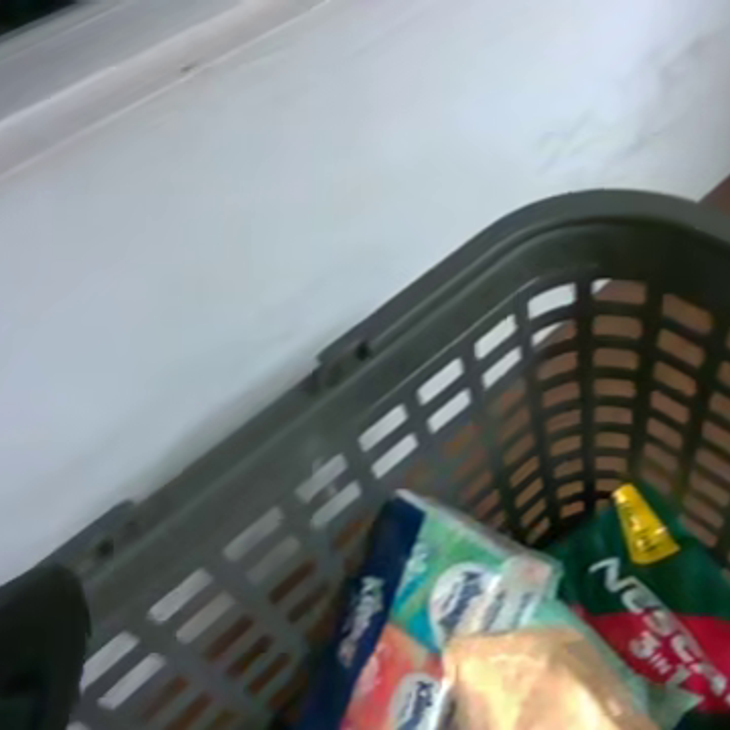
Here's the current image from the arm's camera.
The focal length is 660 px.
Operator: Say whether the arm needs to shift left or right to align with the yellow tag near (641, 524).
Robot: Right
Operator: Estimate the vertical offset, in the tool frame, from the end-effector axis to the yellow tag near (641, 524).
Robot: Down 7.9 inches
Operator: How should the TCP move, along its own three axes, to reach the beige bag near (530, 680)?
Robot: Right 1.4 inches; down 6.5 inches; forward 4.6 inches
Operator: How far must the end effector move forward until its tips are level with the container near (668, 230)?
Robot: 8.8 inches
